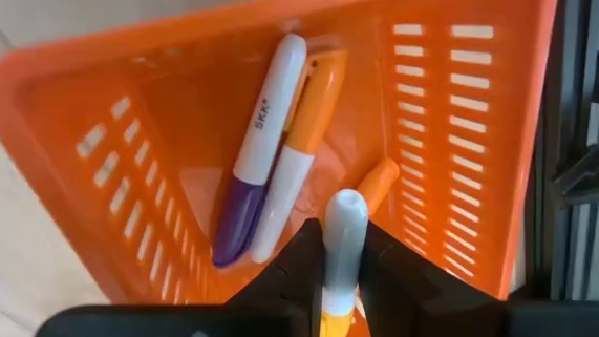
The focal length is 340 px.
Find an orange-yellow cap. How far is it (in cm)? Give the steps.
Pixel: (319, 87)
Edges: (299, 150), (331, 50)
Size in pixels = sqrt((331 - 299)**2 + (150 - 50)**2) = 105 px
Real size ~ 3.6 cm
Depth = focal length * real size / size in pixels = 340 * 3.6 / 105 = 11.7 cm
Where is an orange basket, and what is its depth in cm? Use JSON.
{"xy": [119, 106], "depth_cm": 9.2}
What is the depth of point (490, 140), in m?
0.104
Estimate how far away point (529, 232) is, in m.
0.210
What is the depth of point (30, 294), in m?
0.118
